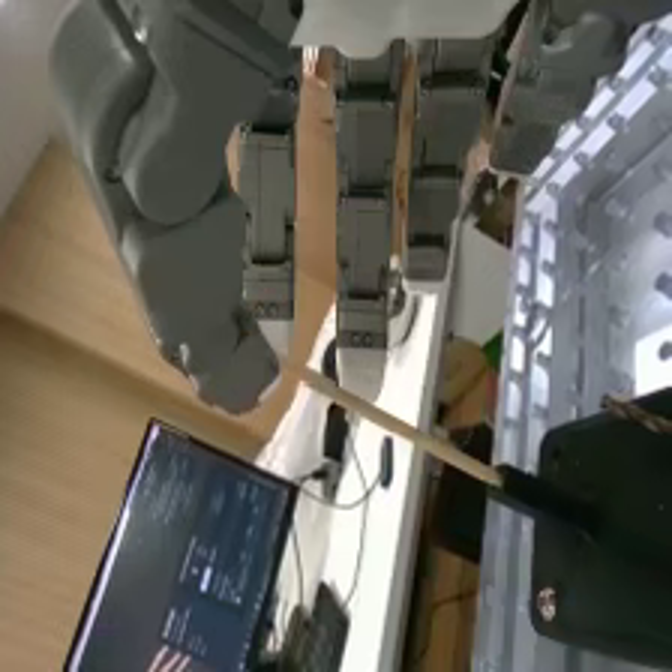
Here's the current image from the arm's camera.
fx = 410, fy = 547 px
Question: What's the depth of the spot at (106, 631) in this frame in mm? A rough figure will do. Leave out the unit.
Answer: 753

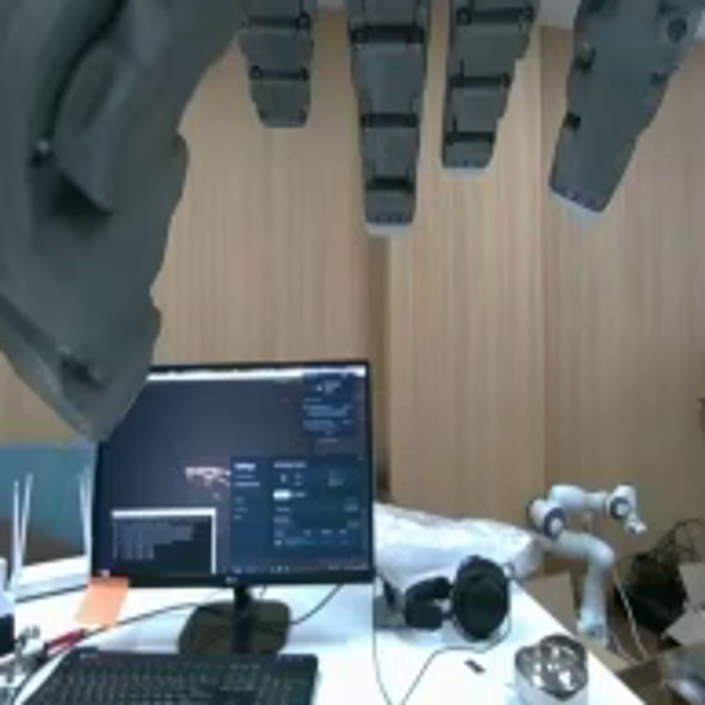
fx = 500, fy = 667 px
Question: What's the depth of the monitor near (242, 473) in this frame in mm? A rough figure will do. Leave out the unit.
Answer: 998

